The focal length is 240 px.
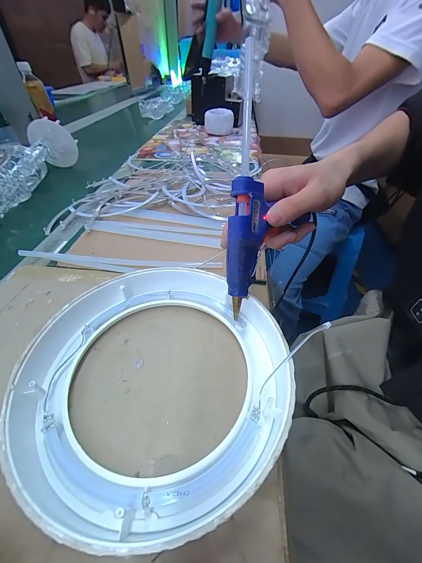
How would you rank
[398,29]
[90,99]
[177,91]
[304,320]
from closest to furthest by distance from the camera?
[398,29]
[304,320]
[177,91]
[90,99]

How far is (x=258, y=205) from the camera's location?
0.730 ft

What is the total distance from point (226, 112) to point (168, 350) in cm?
85.4

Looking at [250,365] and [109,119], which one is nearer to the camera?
[250,365]

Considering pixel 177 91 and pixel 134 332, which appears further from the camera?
pixel 177 91

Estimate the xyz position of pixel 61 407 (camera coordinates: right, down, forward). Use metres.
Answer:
(-0.120, 0.101, 0.195)

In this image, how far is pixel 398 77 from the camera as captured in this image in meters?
0.49

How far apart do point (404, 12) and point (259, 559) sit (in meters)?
0.80

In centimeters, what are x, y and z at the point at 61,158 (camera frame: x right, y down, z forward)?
(-37.0, -30.4, 60.0)

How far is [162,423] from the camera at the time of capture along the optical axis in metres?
0.19

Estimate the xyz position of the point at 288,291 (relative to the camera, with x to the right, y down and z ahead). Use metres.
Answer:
(0.224, 0.030, 0.701)

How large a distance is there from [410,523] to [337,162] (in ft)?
1.11

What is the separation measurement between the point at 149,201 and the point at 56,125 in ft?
1.10

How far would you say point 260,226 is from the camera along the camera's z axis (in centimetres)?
22.7

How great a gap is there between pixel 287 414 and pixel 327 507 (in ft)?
0.46

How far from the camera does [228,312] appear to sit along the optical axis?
0.26 meters

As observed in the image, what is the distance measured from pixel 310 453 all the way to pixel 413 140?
40.2cm

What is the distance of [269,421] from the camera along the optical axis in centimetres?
19.1

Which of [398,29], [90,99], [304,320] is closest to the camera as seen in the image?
[398,29]

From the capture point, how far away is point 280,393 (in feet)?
0.66

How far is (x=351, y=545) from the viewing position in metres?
0.22

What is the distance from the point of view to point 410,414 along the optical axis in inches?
11.52

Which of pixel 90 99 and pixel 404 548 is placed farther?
pixel 90 99
